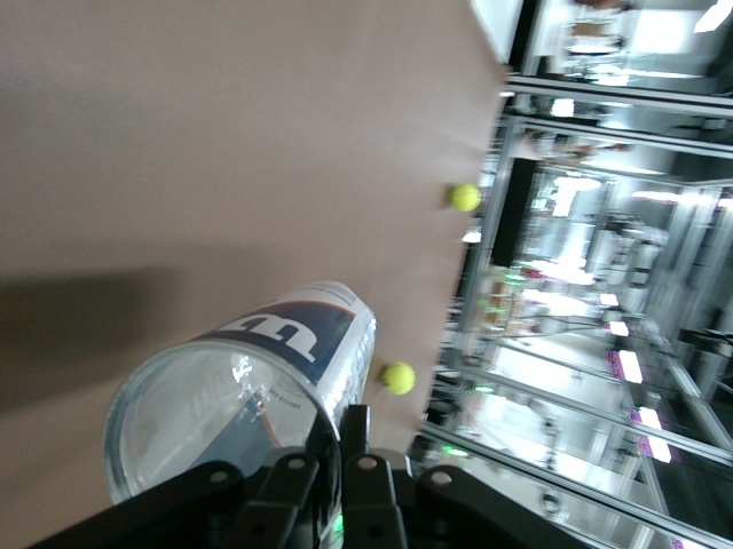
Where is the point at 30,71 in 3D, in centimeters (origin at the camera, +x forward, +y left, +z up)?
(21.6, 16.6, 10.2)

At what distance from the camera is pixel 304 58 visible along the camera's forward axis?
1.345ft

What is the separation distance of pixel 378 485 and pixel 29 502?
0.938 feet

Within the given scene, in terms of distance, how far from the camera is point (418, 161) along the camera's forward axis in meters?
0.79

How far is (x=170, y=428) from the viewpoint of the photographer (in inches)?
6.73

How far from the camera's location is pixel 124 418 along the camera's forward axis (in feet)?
0.50

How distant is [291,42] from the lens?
38.7 cm

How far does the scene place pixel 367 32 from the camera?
0.50m

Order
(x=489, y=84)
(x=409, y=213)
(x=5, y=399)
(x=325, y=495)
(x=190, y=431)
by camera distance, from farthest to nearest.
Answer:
(x=489, y=84) → (x=409, y=213) → (x=5, y=399) → (x=190, y=431) → (x=325, y=495)

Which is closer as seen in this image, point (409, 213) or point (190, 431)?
point (190, 431)

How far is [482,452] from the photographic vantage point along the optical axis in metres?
1.57

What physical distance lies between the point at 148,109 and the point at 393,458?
0.862 ft

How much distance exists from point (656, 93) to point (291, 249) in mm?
1139

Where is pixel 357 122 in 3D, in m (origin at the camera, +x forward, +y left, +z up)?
(0.540, 0.015, 0.191)

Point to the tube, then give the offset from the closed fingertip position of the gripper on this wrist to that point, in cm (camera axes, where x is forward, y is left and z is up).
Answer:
(246, 395), offset (4.0, 4.6, 0.9)

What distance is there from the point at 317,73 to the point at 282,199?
0.13 m

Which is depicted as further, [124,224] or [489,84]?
[489,84]

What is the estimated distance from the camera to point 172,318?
0.34 m
